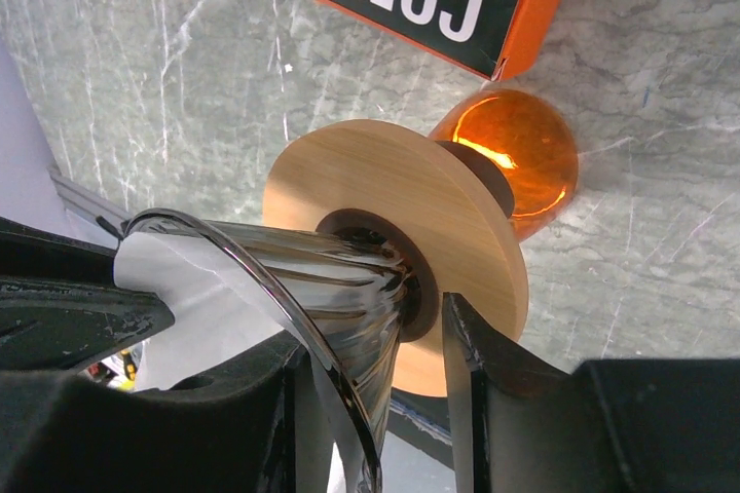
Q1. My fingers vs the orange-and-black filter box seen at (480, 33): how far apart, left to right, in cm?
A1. Around 3.5 cm right.

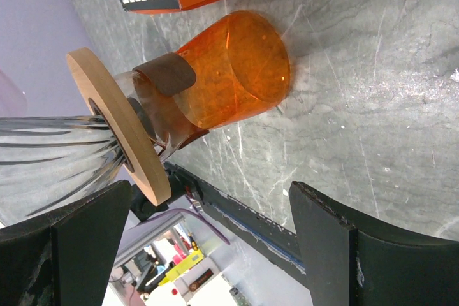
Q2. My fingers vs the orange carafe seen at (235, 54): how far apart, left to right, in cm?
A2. Around 1.6 cm right.

